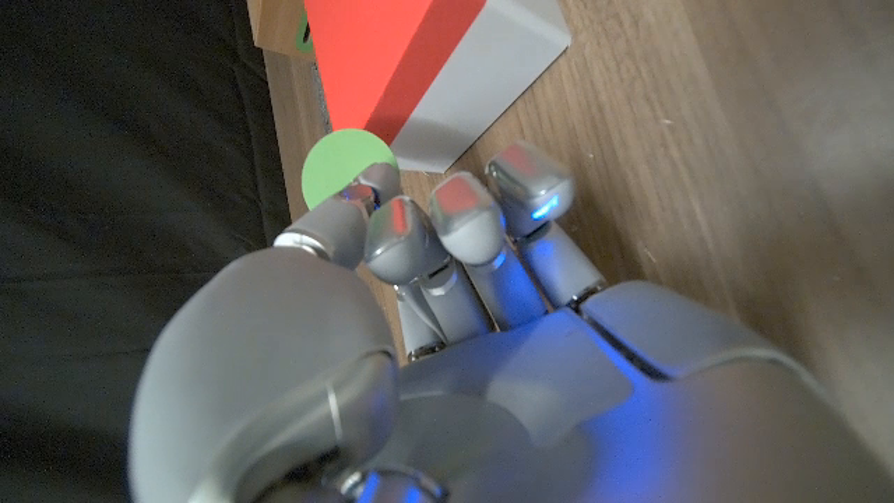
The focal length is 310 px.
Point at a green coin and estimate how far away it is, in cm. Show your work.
Pixel: (349, 148)
Opposite edges: (301, 180), (383, 141)
Span in pixels = sqrt((383 - 301)^2 + (180 - 141)^2) = 91 px
Real span: about 3.6 cm
Depth = focal length * real span / span in pixels = 310 * 3.6 / 91 = 12.3 cm
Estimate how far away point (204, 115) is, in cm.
58.1
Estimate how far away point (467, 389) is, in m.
0.069
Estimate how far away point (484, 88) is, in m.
0.160
